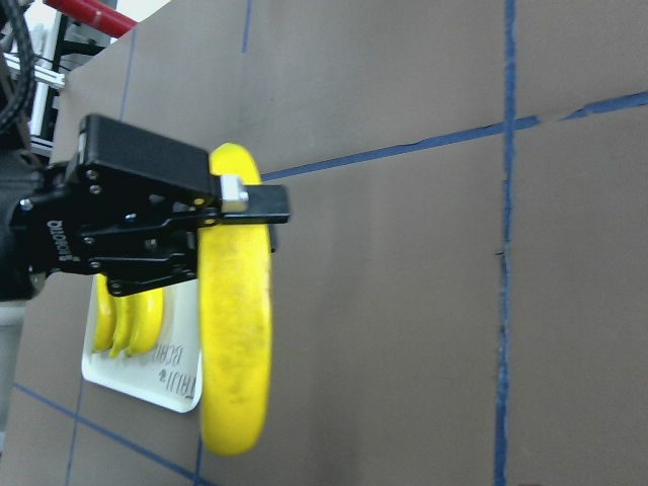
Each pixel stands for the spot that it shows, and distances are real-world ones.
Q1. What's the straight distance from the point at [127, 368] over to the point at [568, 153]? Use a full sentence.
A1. The segment joining the point at [127, 368] and the point at [568, 153] has a length of 66 cm.

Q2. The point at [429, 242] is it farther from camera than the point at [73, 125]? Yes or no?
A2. No

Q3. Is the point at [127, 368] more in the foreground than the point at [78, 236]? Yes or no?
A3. No

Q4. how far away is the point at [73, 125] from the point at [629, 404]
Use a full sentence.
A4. The point at [629, 404] and the point at [73, 125] sit about 106 cm from each other.

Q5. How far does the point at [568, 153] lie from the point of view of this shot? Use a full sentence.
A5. The distance between the camera and the point at [568, 153] comes out to 37 cm.

